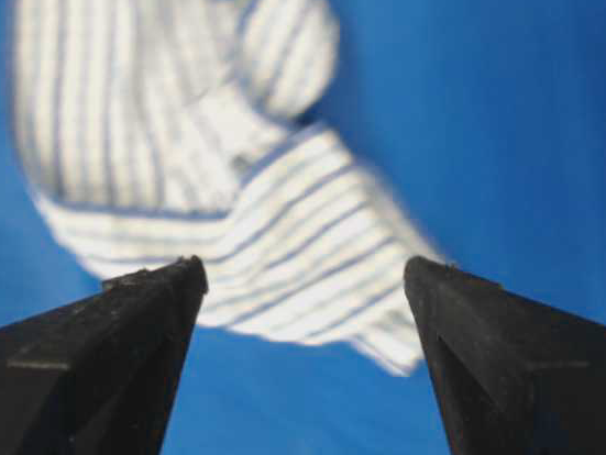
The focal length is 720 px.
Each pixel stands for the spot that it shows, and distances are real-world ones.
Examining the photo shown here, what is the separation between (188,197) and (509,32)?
0.746ft

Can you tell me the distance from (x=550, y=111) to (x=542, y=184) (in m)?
0.047

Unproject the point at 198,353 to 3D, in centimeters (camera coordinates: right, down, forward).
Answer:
(-5.9, 7.1, 40.4)

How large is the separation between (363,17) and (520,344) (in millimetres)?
376

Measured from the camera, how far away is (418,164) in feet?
1.422

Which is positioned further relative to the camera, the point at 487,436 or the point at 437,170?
the point at 437,170

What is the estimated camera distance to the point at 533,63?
0.451 metres

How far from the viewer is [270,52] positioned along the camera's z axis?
41.7 cm

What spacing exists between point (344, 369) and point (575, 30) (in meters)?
0.262

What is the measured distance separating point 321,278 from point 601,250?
0.184 m

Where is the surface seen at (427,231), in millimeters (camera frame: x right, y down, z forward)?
(75, 2, 429)

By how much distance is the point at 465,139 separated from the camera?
440 mm

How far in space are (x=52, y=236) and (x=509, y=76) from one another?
0.954ft

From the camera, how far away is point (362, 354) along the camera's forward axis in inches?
16.40

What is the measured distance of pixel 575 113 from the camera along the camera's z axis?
17.79 inches

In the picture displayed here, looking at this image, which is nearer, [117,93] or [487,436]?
[487,436]

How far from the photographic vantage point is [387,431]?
1.354 feet

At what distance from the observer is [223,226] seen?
1.297 ft

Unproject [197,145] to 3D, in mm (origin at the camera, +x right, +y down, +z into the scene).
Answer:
(-59, -45, 400)

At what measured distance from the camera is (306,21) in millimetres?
426
